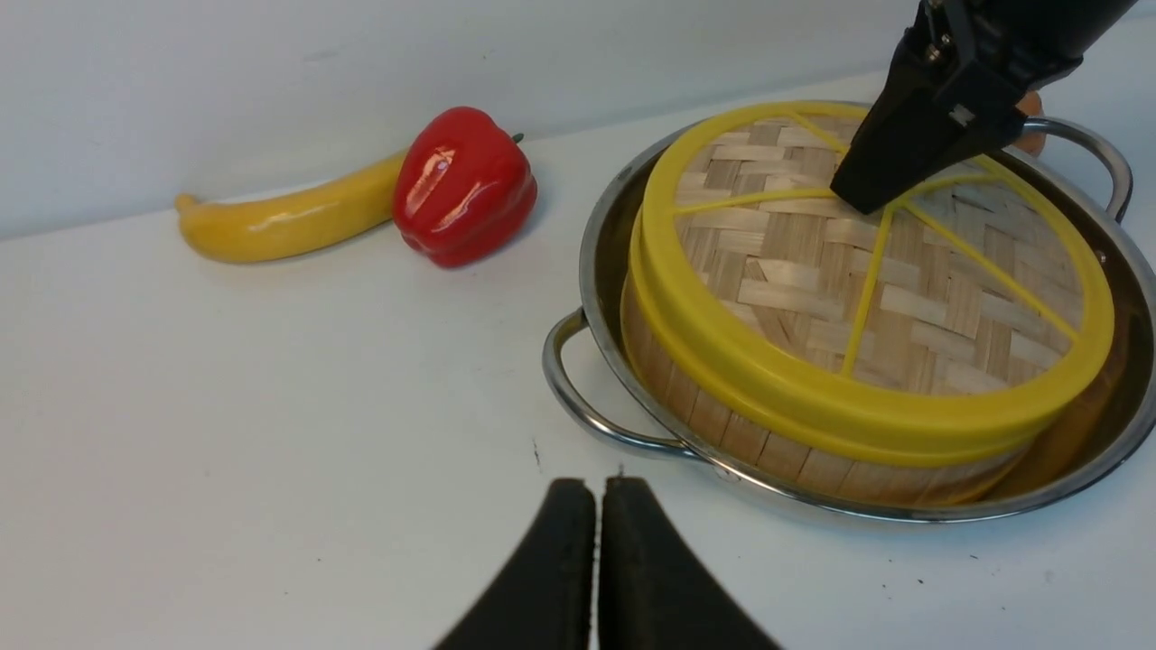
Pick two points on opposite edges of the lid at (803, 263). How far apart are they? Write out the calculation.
Physical span ≈ 20.7 cm
Opposite edges: (643, 199), (1092, 379)
Span in the image = √((1092 − 643)² + (379 − 199)²) = 484 px
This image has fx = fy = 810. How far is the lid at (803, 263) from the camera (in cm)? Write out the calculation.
Distance = focal length × physical span ÷ span in the image = 810 × 20.7 ÷ 484 = 34.6 cm
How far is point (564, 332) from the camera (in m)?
0.375
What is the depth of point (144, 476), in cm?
41.4
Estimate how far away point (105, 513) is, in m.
0.401
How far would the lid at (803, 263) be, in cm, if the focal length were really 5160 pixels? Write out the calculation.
Distance = focal length × physical span ÷ span in the image = 5160 × 20.7 ÷ 484 = 220.7 cm
